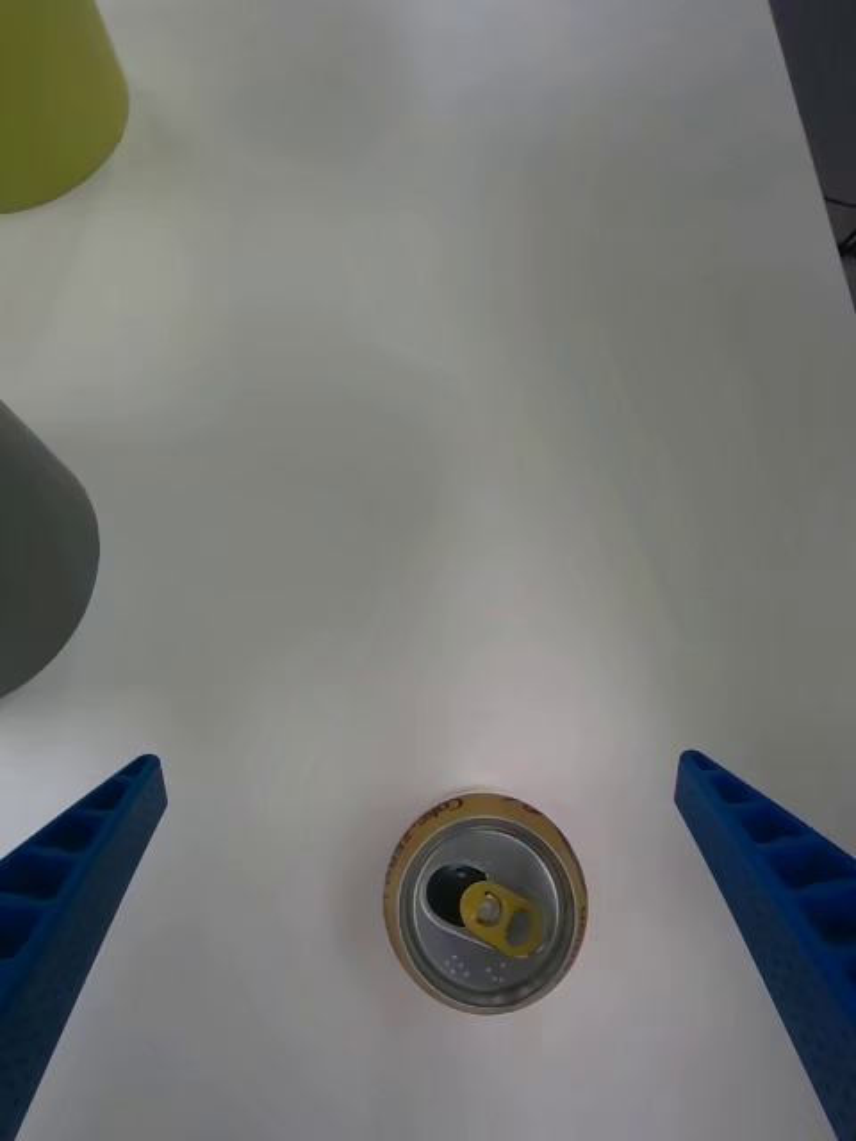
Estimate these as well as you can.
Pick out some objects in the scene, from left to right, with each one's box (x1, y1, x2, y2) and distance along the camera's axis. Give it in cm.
1. yellow-green cup: [0, 0, 128, 212]; 41.7 cm
2. gray cup: [0, 403, 100, 697]; 32.8 cm

